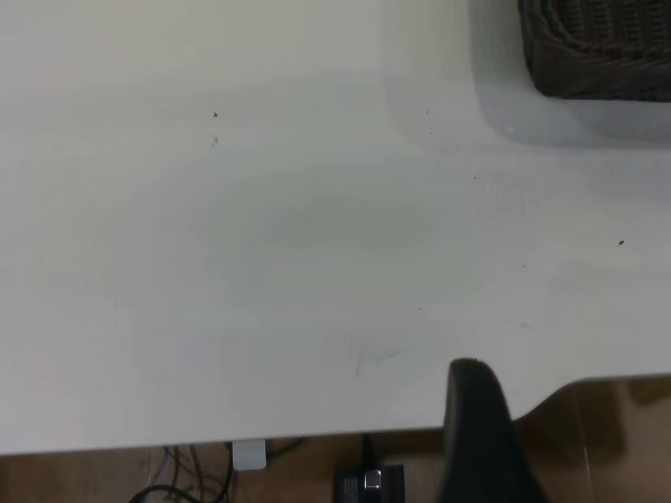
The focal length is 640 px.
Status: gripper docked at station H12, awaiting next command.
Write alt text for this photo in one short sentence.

A view from above of a mostly bare, scuffed white table, with cables below its edge.

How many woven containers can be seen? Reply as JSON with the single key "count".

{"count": 1}

Could you work out the distance between the surface at (7, 479) and the basket at (598, 47) (cm)? Roughly is fine. Reply in plain English.

That's roughly 113 cm.

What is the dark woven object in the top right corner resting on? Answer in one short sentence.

It is resting on the white tabletop.

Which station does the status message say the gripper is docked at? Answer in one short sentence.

The gripper is docked at station H12.

